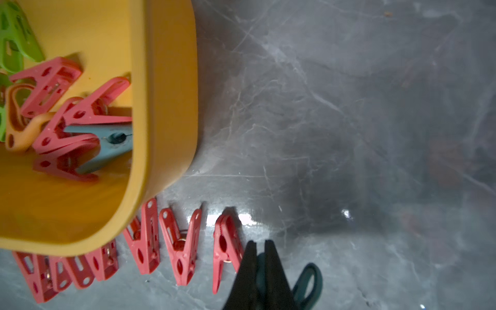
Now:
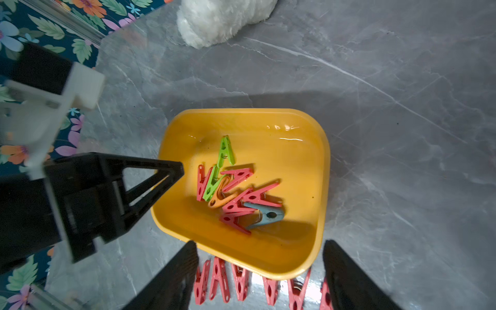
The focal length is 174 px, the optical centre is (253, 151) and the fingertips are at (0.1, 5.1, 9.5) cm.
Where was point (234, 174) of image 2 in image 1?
[37, 75]
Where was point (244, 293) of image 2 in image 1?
[108, 267]
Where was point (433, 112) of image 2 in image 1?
out of view
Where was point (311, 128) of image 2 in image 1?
out of view
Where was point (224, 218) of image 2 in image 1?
[41, 165]
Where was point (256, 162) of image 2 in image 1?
[85, 50]
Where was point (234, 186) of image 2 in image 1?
[52, 103]
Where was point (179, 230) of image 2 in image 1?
out of view
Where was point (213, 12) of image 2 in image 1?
out of view
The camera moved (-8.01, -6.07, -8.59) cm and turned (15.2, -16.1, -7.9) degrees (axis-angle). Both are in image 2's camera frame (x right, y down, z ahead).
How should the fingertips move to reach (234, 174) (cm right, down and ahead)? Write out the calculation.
Same point in image 1: (37, 75)
Lens distortion: small
With the camera's turn undone = (37, 75) rotated by (-15.2, 16.1, 7.9) degrees = (147, 118)
Disparity in x = 147 - 234 = -87 px
Pixels from centre = 147 - 253 = -106 px
Depth = (focal length × move right - pixels from centre × move ahead) / disparity = (174 × (-8.01) - (-106) × (-8.59)) / (-87) = (-1393.74 - 910.54) / (-87) = -2304.28 / (-87) = 26.5 cm
Right of the camera ≈ -2.8 cm
Down from the camera ≈ 3.2 cm
From the fingertips = (right, down, depth) - fingertips = (-2.8, 3.2, 26.5) - (0.1, 5.1, 9.5) = (-2.9, -1.9, 17.0) cm
Would the fingertips close on that exact spot? no
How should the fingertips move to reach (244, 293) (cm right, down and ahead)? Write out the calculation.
Same point in image 1: (108, 267)
Lens distortion: small
With the camera's turn undone = (108, 267) rotated by (-15.2, 16.1, 7.9) degrees = (141, 295)
Disparity in x = 141 - 244 = -103 px
Pixels from centre = 141 - 253 = -112 px
Depth = (focal length × move right - pixels from centre × move ahead) / disparity = (174 × (-8.01) - (-112) × (-8.59)) / (-103) = (-1393.74 - 962.08) / (-103) = -2355.82 / (-103) = 22.9 cm
Right of the camera ≈ -1.2 cm
Down from the camera ≈ 17.5 cm
From the fingertips = (right, down, depth) - fingertips = (-1.2, 17.5, 22.9) - (0.1, 5.1, 9.5) = (-1.3, 12.4, 13.4) cm
Would the fingertips close on that exact spot? no
